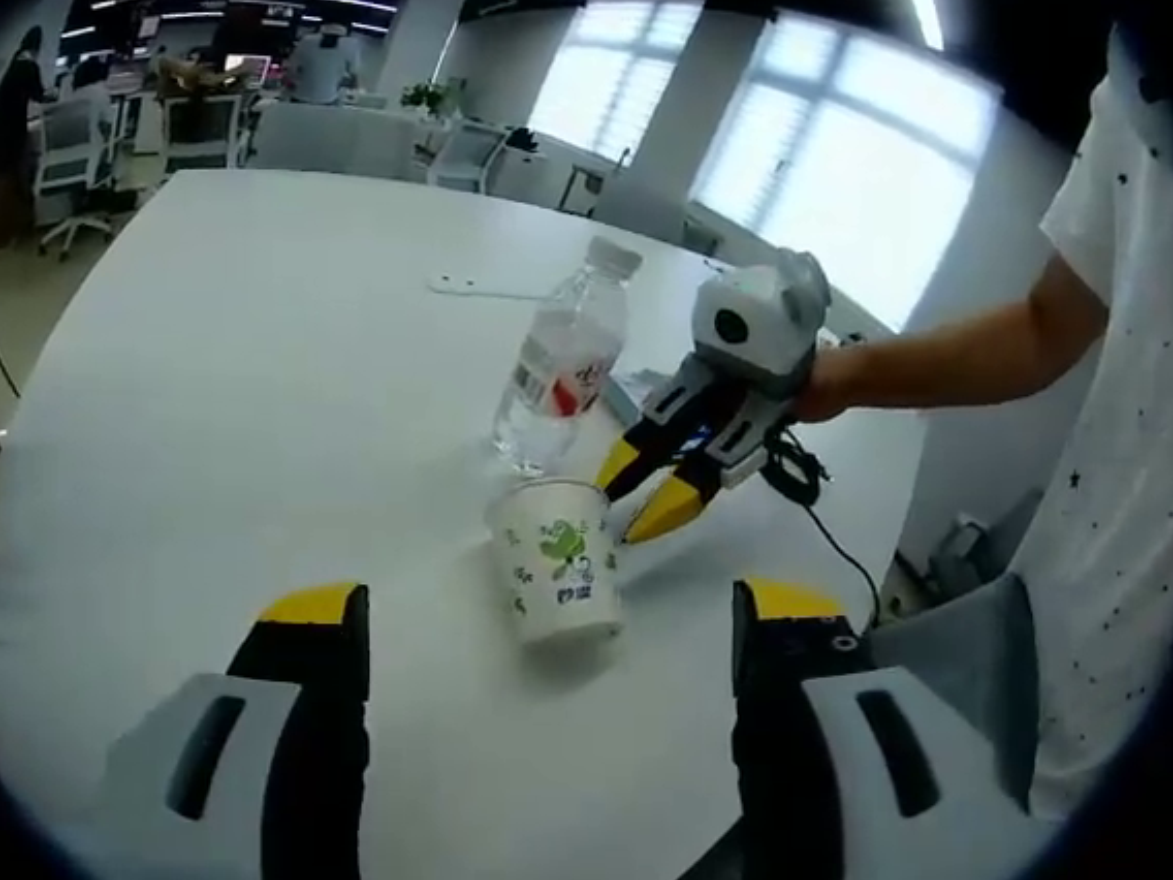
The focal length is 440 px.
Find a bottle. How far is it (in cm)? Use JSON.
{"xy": [573, 343], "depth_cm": 25.8}
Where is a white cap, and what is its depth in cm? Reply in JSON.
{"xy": [606, 255], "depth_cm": 23.9}
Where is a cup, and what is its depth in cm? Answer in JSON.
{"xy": [554, 556], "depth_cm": 20.2}
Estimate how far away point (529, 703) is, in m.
0.182
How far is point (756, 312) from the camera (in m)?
0.227
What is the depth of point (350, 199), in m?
0.700
